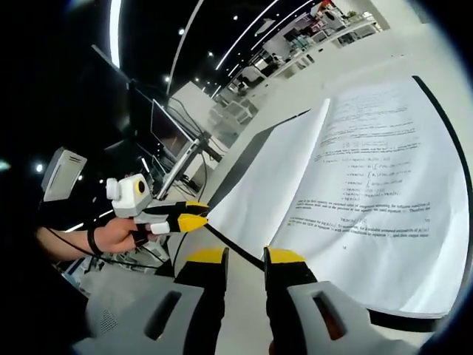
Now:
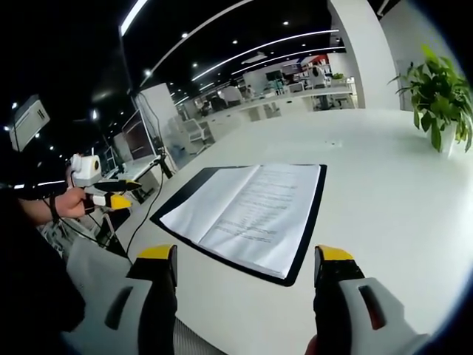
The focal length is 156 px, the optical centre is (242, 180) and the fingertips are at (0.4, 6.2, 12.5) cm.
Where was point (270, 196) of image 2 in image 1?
[375, 132]
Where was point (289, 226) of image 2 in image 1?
[447, 183]
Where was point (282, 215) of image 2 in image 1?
[420, 161]
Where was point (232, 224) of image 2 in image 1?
[326, 206]
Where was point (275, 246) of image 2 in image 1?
[440, 245]
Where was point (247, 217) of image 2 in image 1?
[353, 184]
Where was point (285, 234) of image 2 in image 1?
[449, 206]
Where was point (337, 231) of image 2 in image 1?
out of view
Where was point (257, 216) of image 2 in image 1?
[373, 175]
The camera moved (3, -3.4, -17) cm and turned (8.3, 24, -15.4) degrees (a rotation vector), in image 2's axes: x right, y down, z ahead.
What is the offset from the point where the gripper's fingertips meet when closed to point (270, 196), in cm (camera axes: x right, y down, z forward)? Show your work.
In image 1: (375, 132)
Lens distortion: too large to triangulate
Depth by eye ≈ 34.3 cm
Right of the camera = (x - centre x) × depth / focal length = (270 - 242) × 34.3 / 156 = 6.2 cm
Down from the camera = (y - centre y) × depth / focal length = (196 - 180) × 34.3 / 156 = 3.5 cm
From the fingertips = (right, down, depth) - fingertips = (6.2, 3.5, 34.3) - (0.4, 6.2, 12.5) = (5.8, -2.7, 21.8) cm
Would closing now pinch that exact spot? no
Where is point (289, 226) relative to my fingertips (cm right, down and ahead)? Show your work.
In image 1: (447, 183)
Lens distortion: too large to triangulate
Depth by eye ≈ 25.0 cm
Right of the camera ≈ 8.0 cm
Down from the camera ≈ 7.8 cm
From the fingertips = (right, down, depth) - fingertips = (8.0, 7.8, 25.0) - (0.4, 6.2, 12.5) = (7.6, 1.6, 12.5) cm
Would closing now pinch that exact spot? no
